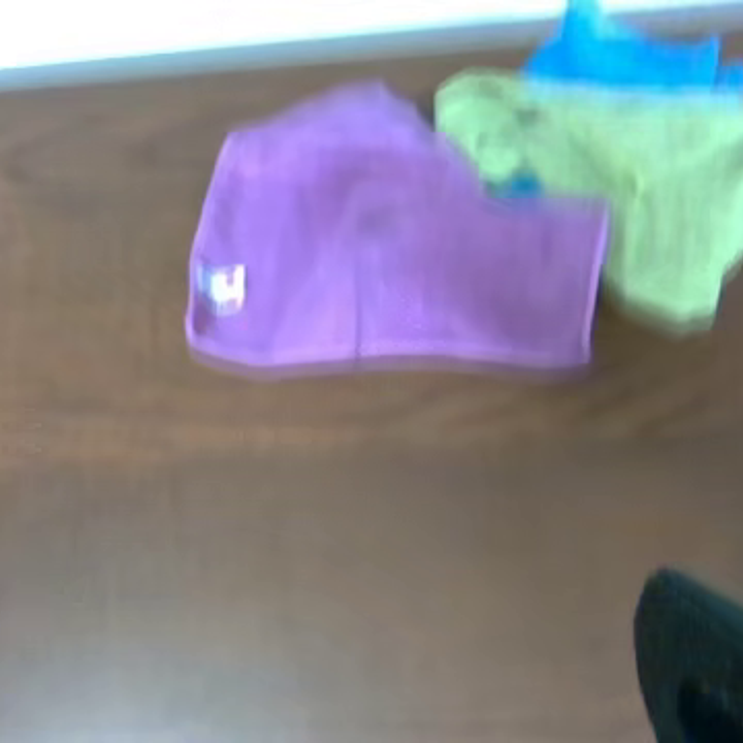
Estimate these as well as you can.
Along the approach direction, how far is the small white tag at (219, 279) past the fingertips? 385 millimetres
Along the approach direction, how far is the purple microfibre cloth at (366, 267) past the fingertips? 381 millimetres
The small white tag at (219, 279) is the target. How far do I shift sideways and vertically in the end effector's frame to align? left 65 millimetres; down 68 millimetres
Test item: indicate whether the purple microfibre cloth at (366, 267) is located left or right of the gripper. right
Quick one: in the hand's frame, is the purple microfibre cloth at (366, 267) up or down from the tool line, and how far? down 58 millimetres
